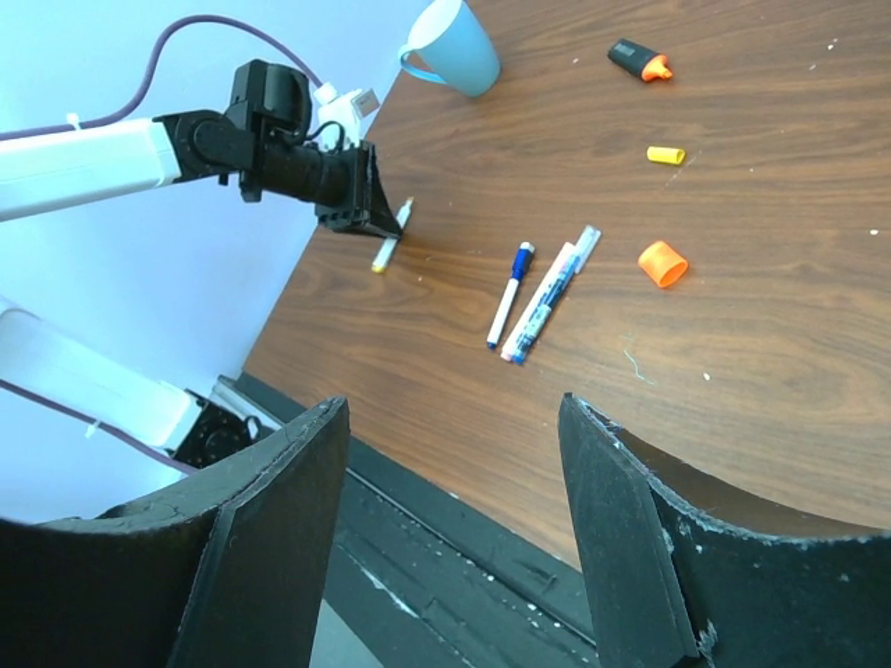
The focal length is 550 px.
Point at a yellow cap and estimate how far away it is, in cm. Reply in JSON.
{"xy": [657, 153], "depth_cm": 48.4}
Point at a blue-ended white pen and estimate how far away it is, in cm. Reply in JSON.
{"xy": [524, 256], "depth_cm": 53.1}
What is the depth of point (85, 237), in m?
0.706
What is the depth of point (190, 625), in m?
0.063
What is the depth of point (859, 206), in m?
0.366
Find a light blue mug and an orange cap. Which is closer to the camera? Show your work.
Light blue mug: at (450, 41), depth ≈ 65.2 cm
Orange cap: at (660, 260), depth ≈ 42.9 cm
Depths: 42.9 < 65.2
Closer: orange cap
